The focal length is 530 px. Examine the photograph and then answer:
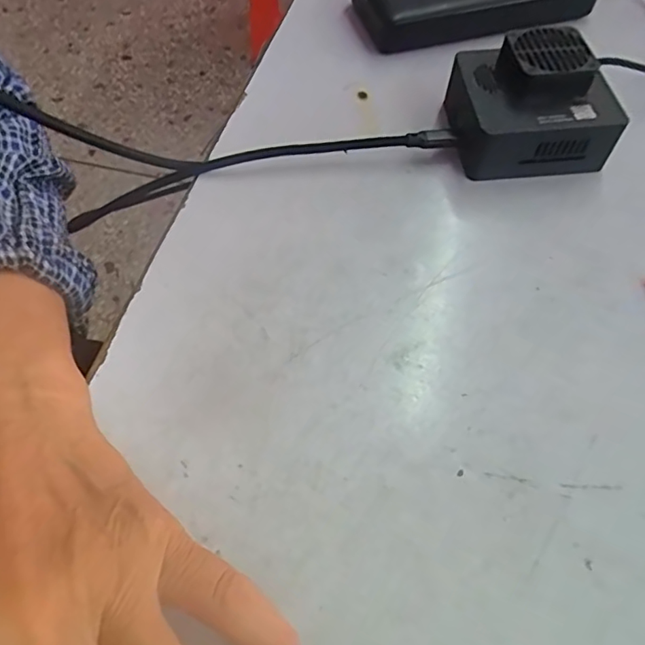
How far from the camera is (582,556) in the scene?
202mm

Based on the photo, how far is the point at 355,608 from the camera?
194 millimetres

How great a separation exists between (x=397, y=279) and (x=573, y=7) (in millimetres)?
291

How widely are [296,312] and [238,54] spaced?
5.288 ft

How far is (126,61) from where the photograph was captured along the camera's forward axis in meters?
1.66

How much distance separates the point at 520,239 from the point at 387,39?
0.540 feet

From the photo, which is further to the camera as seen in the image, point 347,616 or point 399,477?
point 399,477

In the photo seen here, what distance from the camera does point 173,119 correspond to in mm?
1510

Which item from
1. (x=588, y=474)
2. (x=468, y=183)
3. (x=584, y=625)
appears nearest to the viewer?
(x=584, y=625)

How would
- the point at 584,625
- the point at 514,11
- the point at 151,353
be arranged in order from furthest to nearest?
the point at 514,11 > the point at 151,353 > the point at 584,625

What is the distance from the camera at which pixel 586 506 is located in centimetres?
21.2

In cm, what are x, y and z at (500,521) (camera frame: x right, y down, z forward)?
(6.9, 7.7, 20.8)

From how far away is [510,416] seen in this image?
232 mm

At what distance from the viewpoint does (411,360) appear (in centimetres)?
24.3

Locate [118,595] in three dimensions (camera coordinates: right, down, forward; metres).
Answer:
(-0.061, 0.081, 0.158)

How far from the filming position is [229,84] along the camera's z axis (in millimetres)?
1541

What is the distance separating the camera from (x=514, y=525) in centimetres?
20.8

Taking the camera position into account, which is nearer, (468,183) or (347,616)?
(347,616)

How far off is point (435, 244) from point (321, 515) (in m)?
0.15

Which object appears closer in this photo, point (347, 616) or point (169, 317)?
point (347, 616)

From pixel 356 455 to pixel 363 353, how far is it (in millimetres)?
48

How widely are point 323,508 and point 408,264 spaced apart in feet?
0.42

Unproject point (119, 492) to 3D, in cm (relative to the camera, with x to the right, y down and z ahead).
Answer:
(-7.0, 5.9, 18.3)
